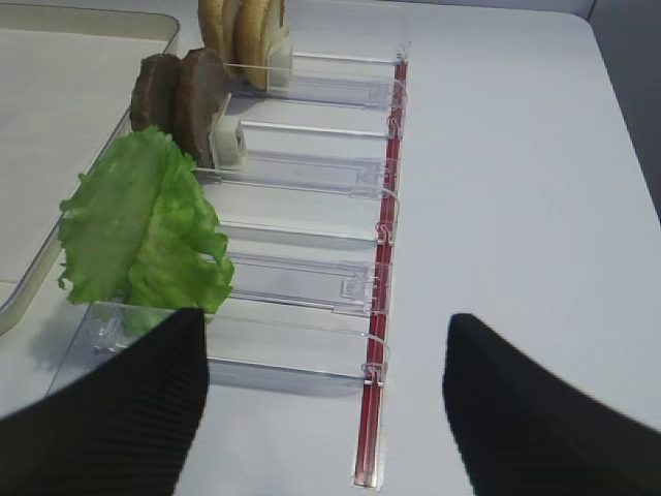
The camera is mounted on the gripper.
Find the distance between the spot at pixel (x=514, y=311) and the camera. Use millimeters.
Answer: 322 mm
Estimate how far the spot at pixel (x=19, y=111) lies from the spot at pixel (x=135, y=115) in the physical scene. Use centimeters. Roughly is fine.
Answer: 20 cm
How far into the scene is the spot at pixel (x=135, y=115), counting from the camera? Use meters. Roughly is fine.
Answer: 0.32 m
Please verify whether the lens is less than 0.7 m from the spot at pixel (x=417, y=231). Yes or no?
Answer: yes
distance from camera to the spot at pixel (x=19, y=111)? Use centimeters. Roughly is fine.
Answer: 44 cm
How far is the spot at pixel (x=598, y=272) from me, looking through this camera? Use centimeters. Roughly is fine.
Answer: 34 cm
